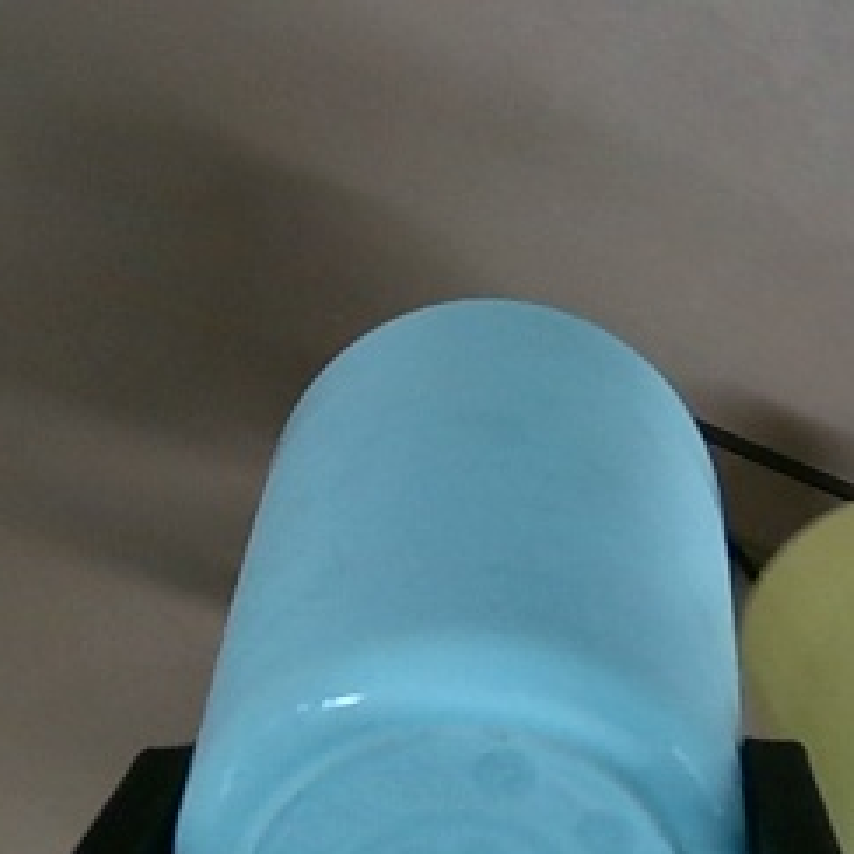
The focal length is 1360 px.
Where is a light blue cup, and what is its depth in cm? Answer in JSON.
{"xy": [460, 834], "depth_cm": 12.6}
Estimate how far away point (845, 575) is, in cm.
29.9
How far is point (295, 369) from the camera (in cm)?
37.5
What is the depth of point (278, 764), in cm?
12.6
